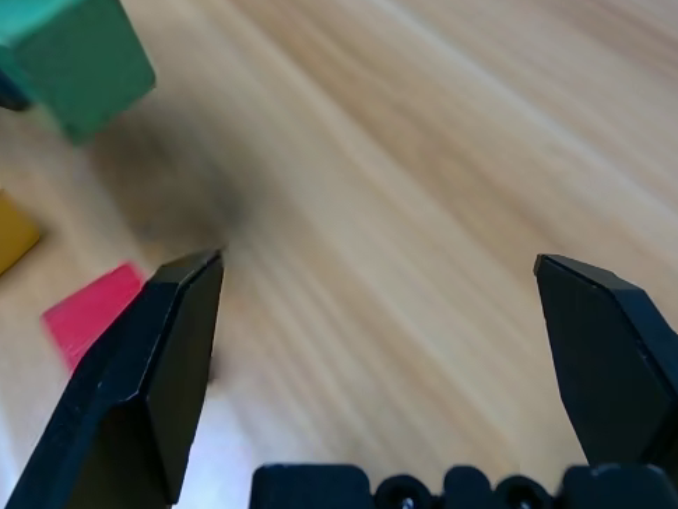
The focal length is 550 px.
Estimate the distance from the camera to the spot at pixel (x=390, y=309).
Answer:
Around 0.245 m
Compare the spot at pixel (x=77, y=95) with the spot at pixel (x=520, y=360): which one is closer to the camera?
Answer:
The spot at pixel (x=77, y=95)
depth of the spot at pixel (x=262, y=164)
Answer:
Around 0.299 m
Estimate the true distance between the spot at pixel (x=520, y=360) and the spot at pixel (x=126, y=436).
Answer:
Around 0.181 m
